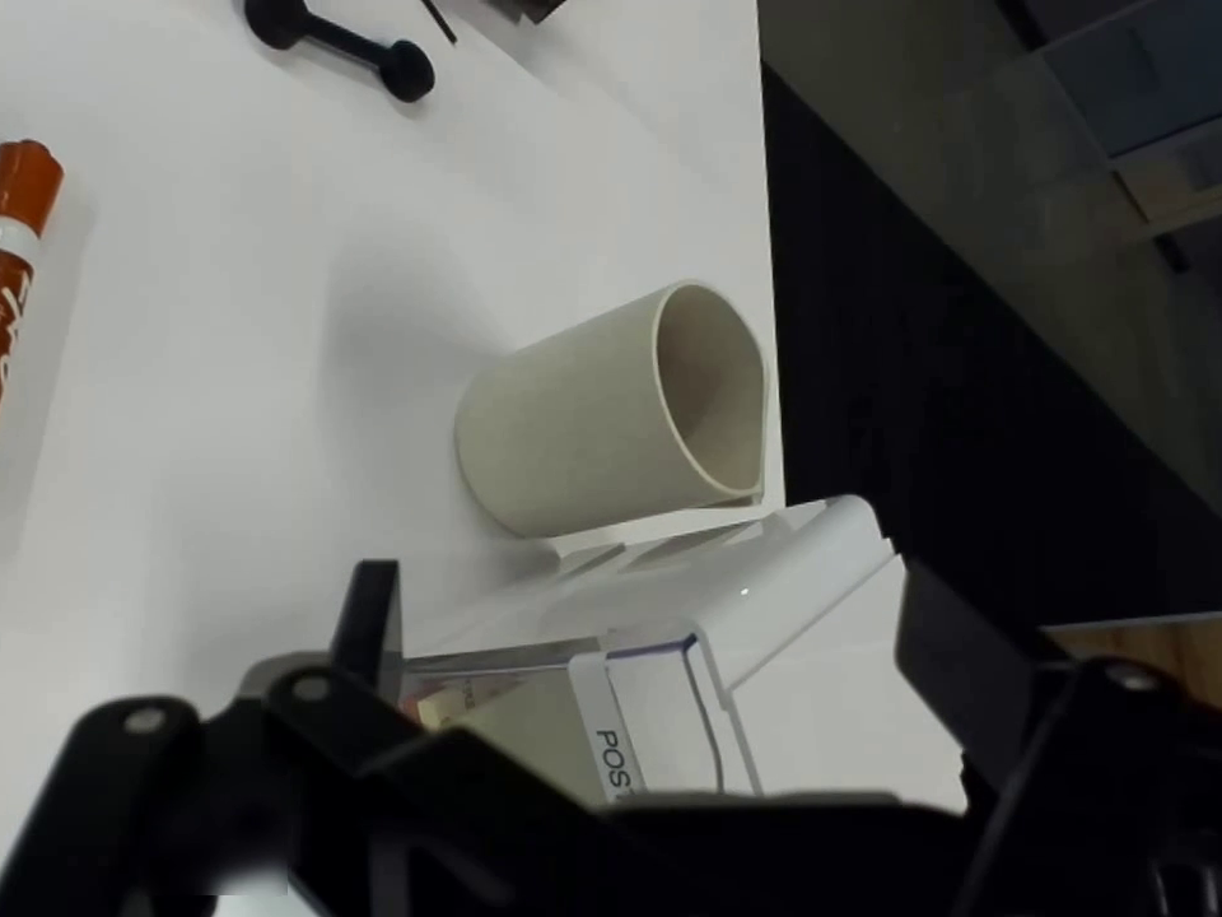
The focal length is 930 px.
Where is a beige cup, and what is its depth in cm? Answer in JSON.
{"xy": [612, 415], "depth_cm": 31.6}
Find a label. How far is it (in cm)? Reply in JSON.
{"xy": [1, 294], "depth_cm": 24.5}
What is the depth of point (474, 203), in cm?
41.5
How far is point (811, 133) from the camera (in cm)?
253.9
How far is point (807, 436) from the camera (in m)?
2.153
